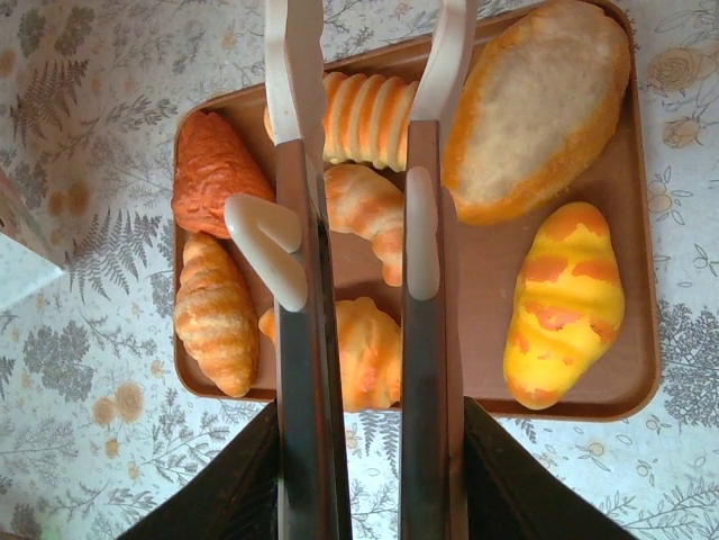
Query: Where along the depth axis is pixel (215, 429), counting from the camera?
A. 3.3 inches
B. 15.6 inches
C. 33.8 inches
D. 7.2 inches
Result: B. 15.6 inches
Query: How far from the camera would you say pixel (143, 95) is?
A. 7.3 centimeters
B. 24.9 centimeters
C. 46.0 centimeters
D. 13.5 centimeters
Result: C. 46.0 centimeters
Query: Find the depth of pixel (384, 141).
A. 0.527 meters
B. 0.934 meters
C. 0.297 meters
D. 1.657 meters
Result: C. 0.297 meters
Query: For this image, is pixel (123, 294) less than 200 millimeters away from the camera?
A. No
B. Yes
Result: A. No
